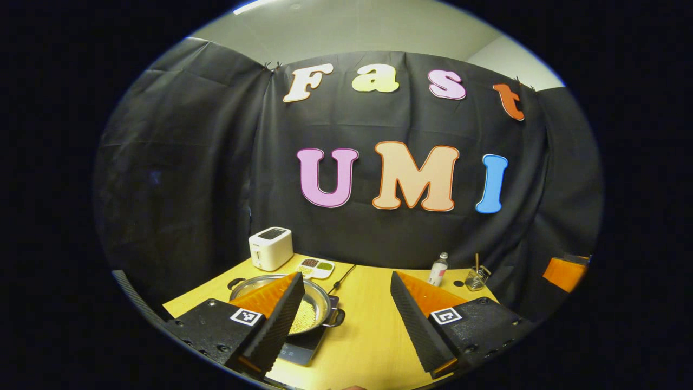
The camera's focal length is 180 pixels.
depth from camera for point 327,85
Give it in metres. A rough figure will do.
0.67 m.

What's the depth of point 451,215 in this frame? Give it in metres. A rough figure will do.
0.64 m.

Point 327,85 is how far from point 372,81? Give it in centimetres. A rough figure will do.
22 cm.

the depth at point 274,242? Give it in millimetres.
650 mm.

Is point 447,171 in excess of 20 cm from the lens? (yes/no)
Yes.

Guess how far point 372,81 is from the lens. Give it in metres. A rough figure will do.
0.63 m.

